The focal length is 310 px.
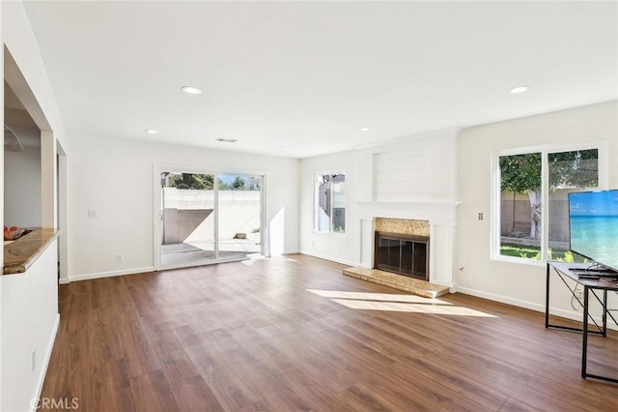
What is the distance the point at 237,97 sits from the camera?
322 centimetres

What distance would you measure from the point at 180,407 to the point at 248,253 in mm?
5298

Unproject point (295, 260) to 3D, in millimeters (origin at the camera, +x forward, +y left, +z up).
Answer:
(7000, 294, -1231)

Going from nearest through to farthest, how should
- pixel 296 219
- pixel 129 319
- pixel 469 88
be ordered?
pixel 469 88, pixel 129 319, pixel 296 219

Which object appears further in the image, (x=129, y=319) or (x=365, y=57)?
(x=129, y=319)

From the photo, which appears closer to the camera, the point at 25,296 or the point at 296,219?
the point at 25,296

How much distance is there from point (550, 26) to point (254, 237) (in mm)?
6444

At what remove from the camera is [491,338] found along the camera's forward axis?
10.2 feet

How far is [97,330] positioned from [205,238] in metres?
3.46

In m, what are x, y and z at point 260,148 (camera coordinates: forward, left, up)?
(6.38, 1.00, 1.18)

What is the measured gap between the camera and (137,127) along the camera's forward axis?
181 inches

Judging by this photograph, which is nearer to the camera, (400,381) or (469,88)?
(400,381)

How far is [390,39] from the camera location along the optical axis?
207 centimetres

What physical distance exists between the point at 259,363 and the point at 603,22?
3358 mm

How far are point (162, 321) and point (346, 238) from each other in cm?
409

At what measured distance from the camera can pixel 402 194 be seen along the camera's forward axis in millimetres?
5473

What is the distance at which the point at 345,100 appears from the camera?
10.9ft

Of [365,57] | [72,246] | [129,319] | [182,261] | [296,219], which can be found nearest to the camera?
[365,57]

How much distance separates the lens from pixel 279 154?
718cm

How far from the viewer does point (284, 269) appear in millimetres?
6133

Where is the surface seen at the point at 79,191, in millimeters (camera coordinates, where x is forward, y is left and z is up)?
(5152, 3809, 249)

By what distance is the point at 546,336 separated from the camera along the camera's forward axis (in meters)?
3.15

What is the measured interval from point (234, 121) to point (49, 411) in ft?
11.0
